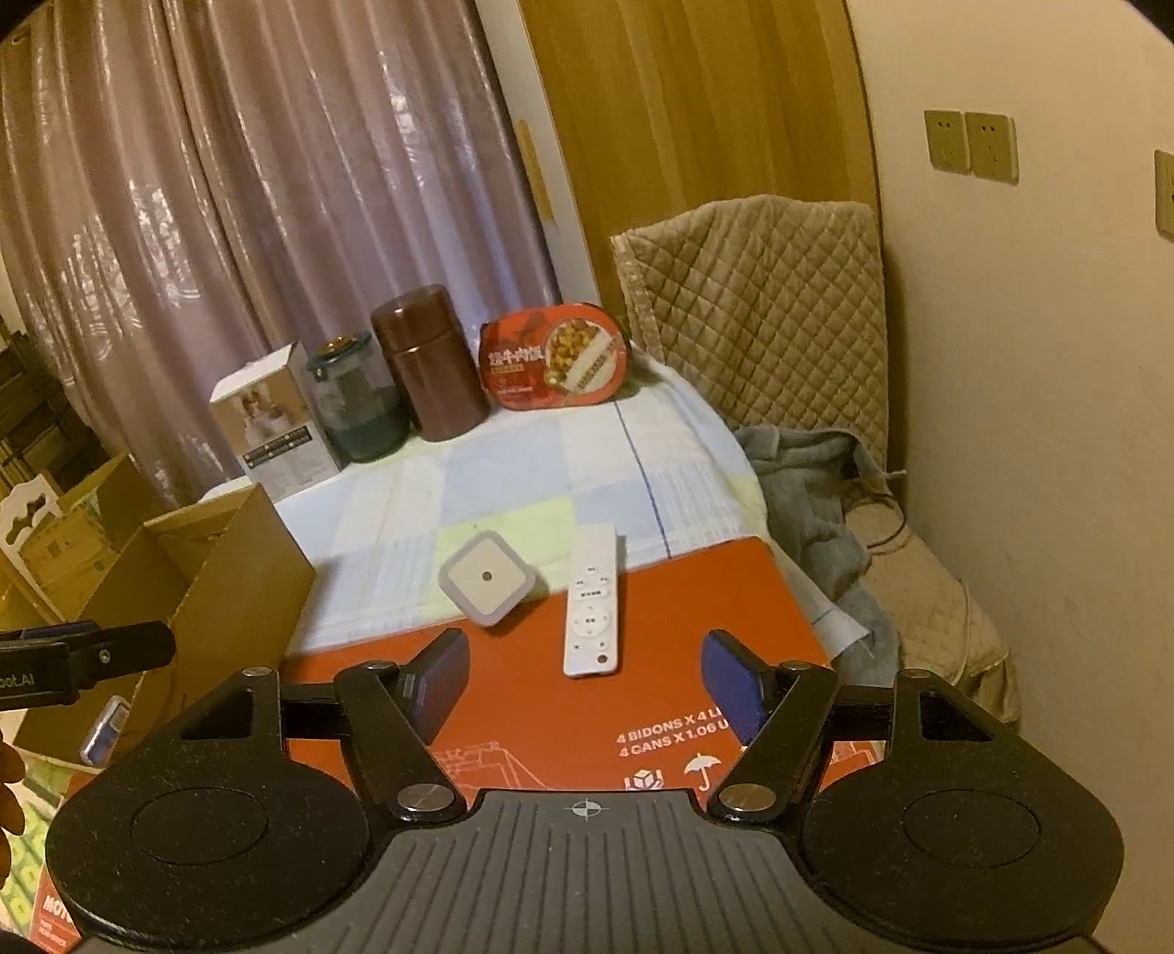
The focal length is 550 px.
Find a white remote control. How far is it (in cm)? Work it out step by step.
Location: (591, 613)
Opposite edges: (566, 600), (617, 600)
Size in the image = 617 - 566 = 51 px
Actual size ≈ 4.0 cm
Depth = focal length * actual size / size in the image = 550 * 4.0 / 51 = 43.1 cm
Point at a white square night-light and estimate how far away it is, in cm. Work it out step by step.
Location: (487, 579)
Opposite edges: (459, 549), (514, 608)
Size in the image = sqrt((514 - 459)^2 + (608 - 549)^2) = 81 px
Actual size ≈ 6.5 cm
Depth = focal length * actual size / size in the image = 550 * 6.5 / 81 = 44.1 cm
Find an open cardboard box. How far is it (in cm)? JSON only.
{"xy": [219, 587], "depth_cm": 39.4}
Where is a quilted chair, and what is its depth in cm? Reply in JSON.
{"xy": [756, 309], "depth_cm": 73.1}
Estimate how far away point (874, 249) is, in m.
0.689
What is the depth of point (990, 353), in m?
0.601
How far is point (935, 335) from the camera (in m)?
0.716
